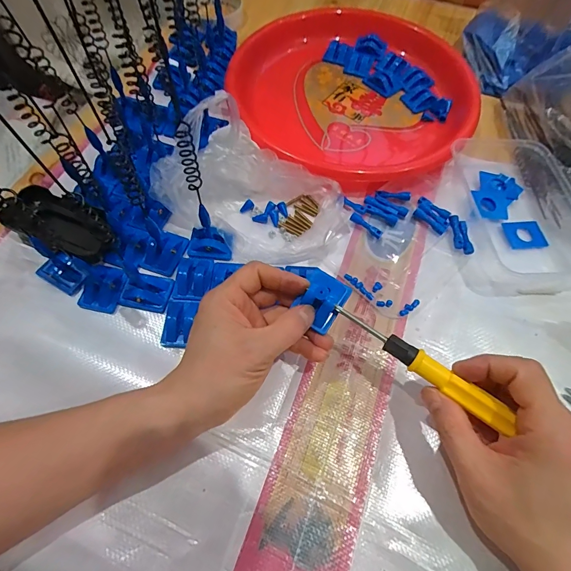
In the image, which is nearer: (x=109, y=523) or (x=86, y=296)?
(x=109, y=523)

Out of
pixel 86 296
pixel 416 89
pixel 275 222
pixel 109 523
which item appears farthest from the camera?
pixel 416 89

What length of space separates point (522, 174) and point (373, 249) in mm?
207

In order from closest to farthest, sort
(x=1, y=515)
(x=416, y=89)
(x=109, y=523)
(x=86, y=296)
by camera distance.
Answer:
(x=1, y=515) < (x=109, y=523) < (x=86, y=296) < (x=416, y=89)

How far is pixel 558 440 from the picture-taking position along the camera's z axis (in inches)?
7.50

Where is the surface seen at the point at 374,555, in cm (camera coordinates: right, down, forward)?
(6.3, 18.9, 24.6)

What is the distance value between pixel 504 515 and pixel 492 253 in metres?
0.245

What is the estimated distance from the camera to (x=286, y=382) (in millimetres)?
299

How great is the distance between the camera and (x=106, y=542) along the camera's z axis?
242 millimetres

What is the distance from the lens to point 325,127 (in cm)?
43.6

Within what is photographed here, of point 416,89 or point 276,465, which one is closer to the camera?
point 276,465

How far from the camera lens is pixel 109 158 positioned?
385 millimetres

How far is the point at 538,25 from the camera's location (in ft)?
1.421

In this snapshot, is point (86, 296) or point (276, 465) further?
point (86, 296)

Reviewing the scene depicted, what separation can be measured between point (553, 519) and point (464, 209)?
28.8 centimetres

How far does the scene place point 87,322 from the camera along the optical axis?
12.50 inches

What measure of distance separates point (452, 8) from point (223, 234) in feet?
1.845

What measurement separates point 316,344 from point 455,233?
0.204 metres

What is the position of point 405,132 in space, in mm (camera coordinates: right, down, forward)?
(150, -191, 437)

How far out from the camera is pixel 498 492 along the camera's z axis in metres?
0.202

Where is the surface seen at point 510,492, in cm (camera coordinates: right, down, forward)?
(12.8, 11.7, 19.9)

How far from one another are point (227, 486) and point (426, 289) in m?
0.245

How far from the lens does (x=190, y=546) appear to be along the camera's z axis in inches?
9.71
